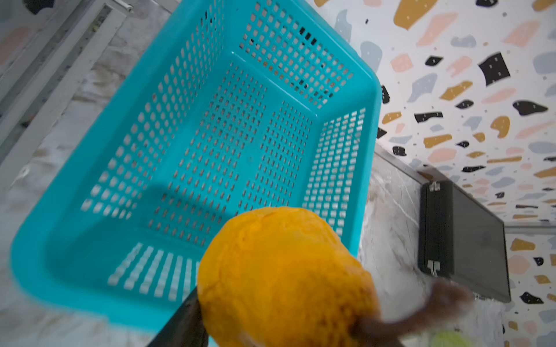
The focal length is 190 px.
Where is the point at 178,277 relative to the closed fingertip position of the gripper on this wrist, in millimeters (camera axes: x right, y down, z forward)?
(-91, 36, 90)

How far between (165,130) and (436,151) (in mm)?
542

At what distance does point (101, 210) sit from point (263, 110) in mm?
233

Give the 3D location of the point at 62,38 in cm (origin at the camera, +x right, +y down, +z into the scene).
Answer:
(-23.6, -14.8, 21.7)

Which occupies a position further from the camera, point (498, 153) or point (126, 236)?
point (498, 153)

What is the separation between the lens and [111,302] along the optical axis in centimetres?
12.7

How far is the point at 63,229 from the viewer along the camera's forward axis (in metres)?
0.125

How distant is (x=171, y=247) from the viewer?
0.225 metres

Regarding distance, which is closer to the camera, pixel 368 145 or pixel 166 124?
pixel 166 124

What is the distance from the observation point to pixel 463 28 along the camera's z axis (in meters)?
0.235

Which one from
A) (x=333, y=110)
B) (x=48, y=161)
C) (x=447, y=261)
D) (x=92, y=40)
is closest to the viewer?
(x=48, y=161)

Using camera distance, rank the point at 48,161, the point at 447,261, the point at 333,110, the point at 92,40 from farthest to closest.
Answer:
the point at 447,261, the point at 333,110, the point at 92,40, the point at 48,161

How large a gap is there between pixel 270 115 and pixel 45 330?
13.10 inches

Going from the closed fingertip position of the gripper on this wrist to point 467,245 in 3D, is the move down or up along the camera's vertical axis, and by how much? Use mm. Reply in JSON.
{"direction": "down", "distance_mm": 84}

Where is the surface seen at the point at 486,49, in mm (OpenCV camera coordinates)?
(270, -157, 250)

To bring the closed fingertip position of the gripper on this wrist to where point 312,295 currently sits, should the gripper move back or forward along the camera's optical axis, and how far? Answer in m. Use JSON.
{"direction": "back", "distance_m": 0.033}

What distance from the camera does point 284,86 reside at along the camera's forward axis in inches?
12.87

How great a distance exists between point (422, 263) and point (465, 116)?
0.948 ft

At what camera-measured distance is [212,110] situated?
0.274m

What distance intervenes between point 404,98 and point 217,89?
1.041 feet

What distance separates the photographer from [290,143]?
329mm

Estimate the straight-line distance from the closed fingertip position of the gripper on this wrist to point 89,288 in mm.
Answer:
125

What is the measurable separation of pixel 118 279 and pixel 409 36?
40.0 cm

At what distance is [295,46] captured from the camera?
0.921ft

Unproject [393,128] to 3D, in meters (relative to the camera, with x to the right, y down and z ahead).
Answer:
(0.254, -0.103, 0.416)

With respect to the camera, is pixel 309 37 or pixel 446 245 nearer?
pixel 309 37

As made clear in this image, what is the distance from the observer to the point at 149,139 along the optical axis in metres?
0.188
